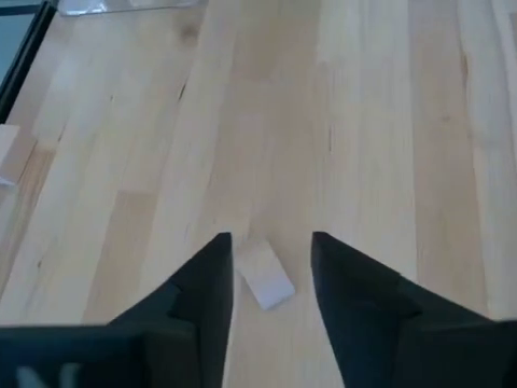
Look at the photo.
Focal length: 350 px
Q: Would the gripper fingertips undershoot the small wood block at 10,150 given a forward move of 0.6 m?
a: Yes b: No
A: b
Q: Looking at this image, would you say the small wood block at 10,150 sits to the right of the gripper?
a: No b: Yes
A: a
